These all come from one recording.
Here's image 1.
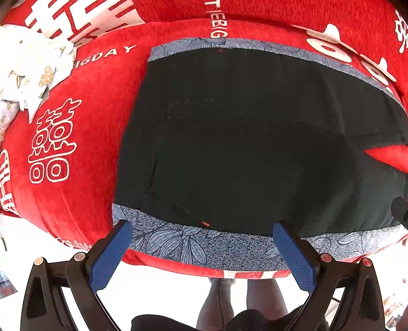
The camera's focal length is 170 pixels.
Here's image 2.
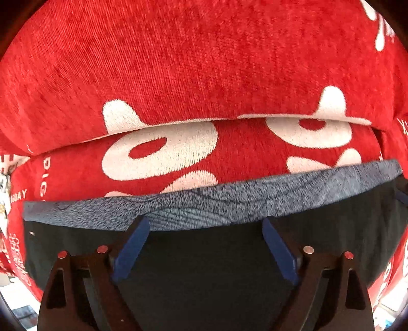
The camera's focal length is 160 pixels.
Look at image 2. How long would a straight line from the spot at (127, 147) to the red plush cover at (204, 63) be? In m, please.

approx. 0.140 m

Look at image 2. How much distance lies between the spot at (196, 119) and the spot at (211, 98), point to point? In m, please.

approx. 0.026 m

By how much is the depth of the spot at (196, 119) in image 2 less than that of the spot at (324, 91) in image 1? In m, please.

0.049 m

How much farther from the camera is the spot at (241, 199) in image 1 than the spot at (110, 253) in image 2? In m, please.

0.105 m

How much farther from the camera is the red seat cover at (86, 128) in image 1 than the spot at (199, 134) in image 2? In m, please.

0.058 m

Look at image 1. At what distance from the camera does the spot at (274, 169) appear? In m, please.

approx. 0.166 m

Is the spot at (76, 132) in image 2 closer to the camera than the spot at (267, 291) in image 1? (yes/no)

yes

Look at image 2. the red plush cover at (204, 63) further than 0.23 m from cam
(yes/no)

no

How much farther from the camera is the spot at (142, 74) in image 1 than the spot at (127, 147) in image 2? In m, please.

0.084 m

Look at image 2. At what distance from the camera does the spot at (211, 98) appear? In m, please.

approx. 0.128 m

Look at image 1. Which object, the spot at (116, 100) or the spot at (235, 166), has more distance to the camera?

the spot at (116, 100)

